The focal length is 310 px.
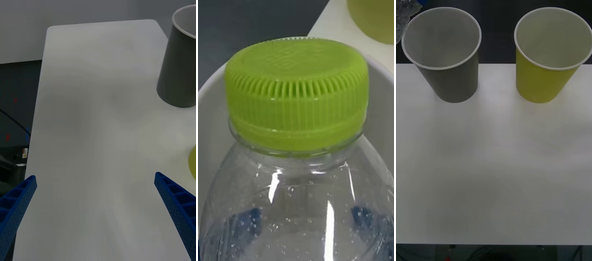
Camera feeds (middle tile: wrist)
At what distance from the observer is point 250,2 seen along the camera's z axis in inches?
49.51

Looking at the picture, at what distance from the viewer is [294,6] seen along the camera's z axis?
1246 mm

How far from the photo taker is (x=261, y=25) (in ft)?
4.118

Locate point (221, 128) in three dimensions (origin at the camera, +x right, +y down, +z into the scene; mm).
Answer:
(-74, -2, 313)

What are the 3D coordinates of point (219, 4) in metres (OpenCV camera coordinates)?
(-0.311, -0.517, 1.266)

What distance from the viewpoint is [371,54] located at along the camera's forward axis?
49.3 centimetres

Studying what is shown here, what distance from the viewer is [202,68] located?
1.271m

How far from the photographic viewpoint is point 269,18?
4.109 feet

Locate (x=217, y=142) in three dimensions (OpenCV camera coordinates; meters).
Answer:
(-0.078, 0.012, 0.313)

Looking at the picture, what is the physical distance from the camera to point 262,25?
1255 mm

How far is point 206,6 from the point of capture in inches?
49.98

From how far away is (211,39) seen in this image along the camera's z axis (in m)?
1.269
